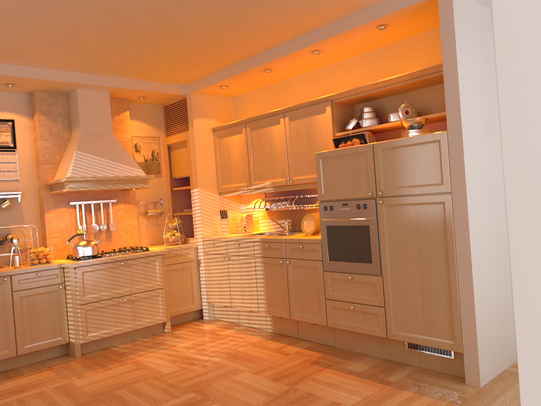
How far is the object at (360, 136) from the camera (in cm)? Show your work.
Opposite edges: (333, 144), (373, 135)
Real size ≈ 34.4 cm
Size in the image = √((373 - 333)² + (144 - 135)²) = 41 px
Focal length ≈ 470 px
Distance = focal length × real size / size in the image = 470 × 34.4 / 41 = 394.3 cm
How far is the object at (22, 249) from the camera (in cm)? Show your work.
Opposite edges: (15, 250), (31, 249)
Real size ≈ 15.6 cm
Size in the image = √((31 - 15)² + (250 - 249)²) = 16 px
Distance = focal length × real size / size in the image = 470 × 15.6 / 16 = 458.2 cm
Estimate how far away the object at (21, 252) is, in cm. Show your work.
Opposite edges: (11, 252), (28, 252)
Real size ≈ 16.4 cm
Size in the image = 28 - 11 = 17 px
Distance = focal length × real size / size in the image = 470 × 16.4 / 17 = 453.4 cm
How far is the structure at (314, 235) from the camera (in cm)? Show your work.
Opposite edges: (302, 235), (320, 234)
Real size ≈ 17.6 cm
Size in the image = √((320 - 302)² + (235 - 234)²) = 18 px
Distance = focal length × real size / size in the image = 470 × 17.6 / 18 = 459.6 cm
